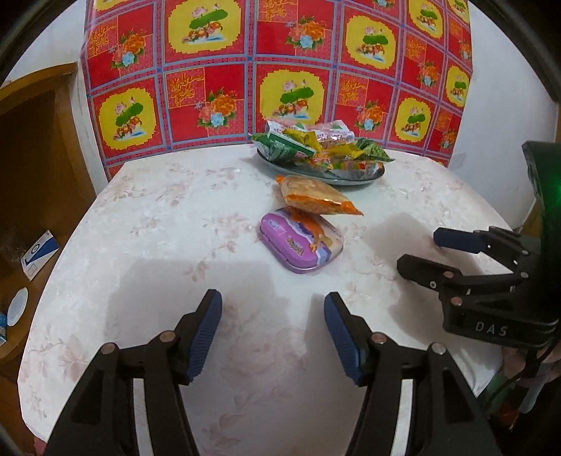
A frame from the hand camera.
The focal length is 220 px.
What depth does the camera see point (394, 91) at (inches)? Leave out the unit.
12.1
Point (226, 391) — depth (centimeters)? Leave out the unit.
8.6
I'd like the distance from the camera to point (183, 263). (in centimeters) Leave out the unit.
14.7
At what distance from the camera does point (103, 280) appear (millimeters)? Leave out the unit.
128
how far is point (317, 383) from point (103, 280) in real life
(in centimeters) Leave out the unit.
16.4
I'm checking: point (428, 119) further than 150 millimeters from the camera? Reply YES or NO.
YES.
